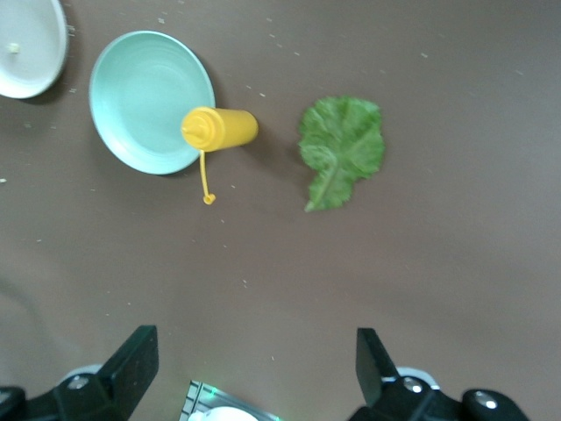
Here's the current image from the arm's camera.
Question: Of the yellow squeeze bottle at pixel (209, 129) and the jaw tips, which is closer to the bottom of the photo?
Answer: The jaw tips

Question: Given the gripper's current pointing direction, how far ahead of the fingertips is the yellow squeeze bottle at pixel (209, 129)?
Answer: 20.1 centimeters

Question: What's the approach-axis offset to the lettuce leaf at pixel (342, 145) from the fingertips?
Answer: 31.5 centimeters

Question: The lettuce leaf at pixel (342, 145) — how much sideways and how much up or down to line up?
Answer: Right: 9.5 centimeters and up: 11.5 centimeters

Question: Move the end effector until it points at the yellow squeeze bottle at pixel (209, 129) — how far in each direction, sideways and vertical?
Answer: Left: 6.3 centimeters and up: 12.2 centimeters

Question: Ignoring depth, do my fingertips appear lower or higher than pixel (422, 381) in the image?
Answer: Higher

